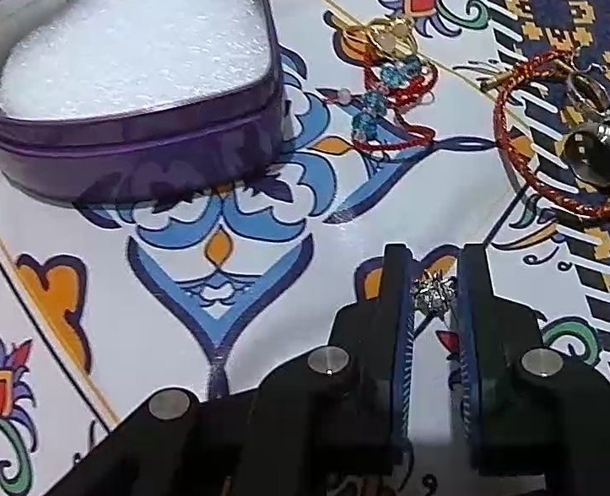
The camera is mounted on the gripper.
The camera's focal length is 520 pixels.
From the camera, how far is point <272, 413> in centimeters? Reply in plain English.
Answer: I'd say 7.5 cm.
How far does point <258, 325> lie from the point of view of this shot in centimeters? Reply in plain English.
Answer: The depth is 11.9 cm.
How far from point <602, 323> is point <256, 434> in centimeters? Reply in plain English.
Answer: approx 9.9 cm
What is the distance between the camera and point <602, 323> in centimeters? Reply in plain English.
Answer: Depth: 12.2 cm.
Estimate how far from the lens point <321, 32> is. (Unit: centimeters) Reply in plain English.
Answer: That's 16.9 cm.
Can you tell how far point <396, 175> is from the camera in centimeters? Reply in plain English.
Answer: About 14.2 cm.
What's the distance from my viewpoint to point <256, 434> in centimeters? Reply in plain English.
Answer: I'd estimate 7.2 cm.
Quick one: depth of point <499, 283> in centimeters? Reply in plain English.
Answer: Close to 12.9 cm.
